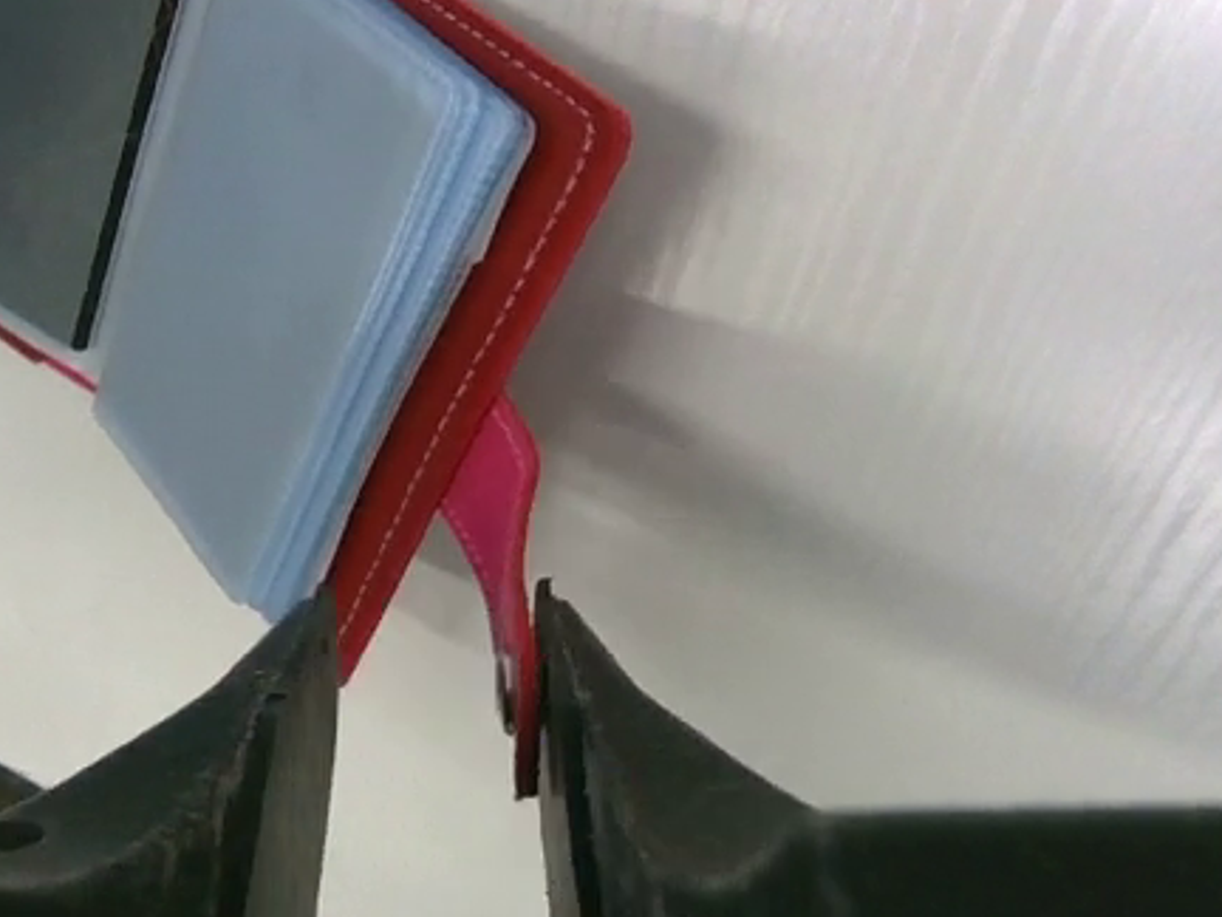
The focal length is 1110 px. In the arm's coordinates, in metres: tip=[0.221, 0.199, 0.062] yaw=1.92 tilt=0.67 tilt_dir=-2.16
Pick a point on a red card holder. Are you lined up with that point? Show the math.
Red card holder: at (456, 457)
Going straight down, the gripper lands at: (564, 507)
Gap right in the picture ≈ -0.008 m
Gap up in the picture ≈ 0.016 m
Picture right, in the arm's axes = (cos(yaw), sin(yaw)) = (cos(1.92), sin(1.92)) = (-0.342, 0.940)
Picture up, in the arm's axes = (-sin(yaw), cos(yaw)) = (-0.940, -0.342)
Move = gap right × picture right + gap up × picture up = -0.008 × (-0.342, 0.940) + 0.016 × (-0.940, -0.342) = (-0.012, -0.013) m
Target = tip + move = (0.221, 0.199) + (-0.012, -0.013) = (0.209, 0.186) m
Distance to move = √((-0.012)² + (-0.013)²) = 0.018 m
Lined up (within 0.02 m)? 0.018 < 0.02, so yes
